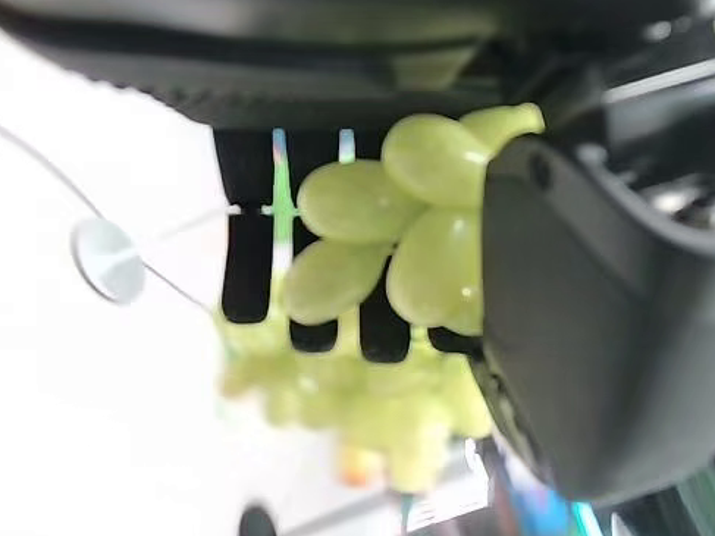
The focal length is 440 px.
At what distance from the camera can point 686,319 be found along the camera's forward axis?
0.156 feet

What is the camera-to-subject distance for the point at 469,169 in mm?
85

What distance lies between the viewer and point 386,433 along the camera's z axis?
0.159 m

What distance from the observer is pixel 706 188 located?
5.0cm

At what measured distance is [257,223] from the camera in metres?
0.137

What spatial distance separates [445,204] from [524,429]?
0.150 feet

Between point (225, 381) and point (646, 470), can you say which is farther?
point (225, 381)

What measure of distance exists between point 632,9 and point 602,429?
0.167 feet

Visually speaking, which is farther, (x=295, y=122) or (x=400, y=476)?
(x=400, y=476)

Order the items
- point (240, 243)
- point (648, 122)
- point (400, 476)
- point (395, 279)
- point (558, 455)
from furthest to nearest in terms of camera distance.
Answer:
1. point (400, 476)
2. point (240, 243)
3. point (395, 279)
4. point (558, 455)
5. point (648, 122)

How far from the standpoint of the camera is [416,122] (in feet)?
0.290

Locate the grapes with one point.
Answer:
(392,218)

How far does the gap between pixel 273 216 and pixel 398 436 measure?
89 millimetres

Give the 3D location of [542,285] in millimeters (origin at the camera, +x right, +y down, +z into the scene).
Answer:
(26, 2, 63)

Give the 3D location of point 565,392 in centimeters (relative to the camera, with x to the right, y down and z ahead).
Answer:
(3.0, 1.8, 6.7)

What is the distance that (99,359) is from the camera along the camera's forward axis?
591 millimetres

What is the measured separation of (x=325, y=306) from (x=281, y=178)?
5.1 centimetres

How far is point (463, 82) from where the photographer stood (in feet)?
0.202
